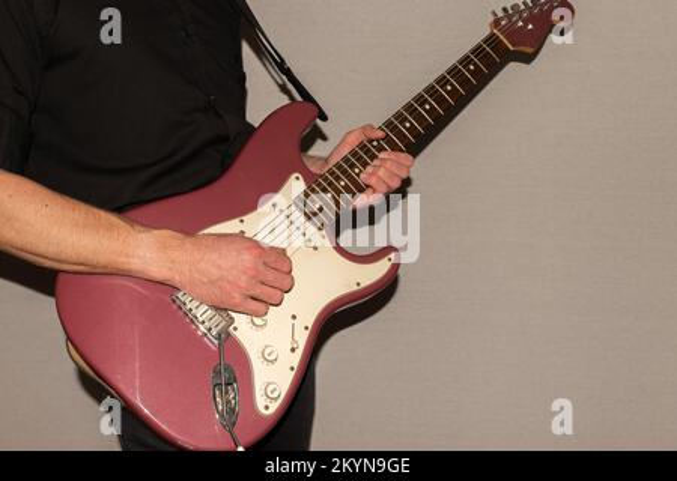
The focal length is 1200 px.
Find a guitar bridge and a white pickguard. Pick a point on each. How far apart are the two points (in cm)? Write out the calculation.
Guitar bridge: pixel (203, 316), depth ≈ 155.8 cm
White pickguard: pixel (300, 304), depth ≈ 162.0 cm
Difference in the image plane ≈ 12.3 cm
Depth difference = 162.0 - 155.8 = 6.2 cm
Straight-line distance = √(difference in the image plane² + depth difference²) = √(12.3² + 6.2²) = 13.8 cm
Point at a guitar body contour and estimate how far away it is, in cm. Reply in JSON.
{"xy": [255, 346], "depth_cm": 157.9}
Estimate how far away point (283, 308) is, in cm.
160.8
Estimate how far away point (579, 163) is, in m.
1.965
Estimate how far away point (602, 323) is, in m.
1.981
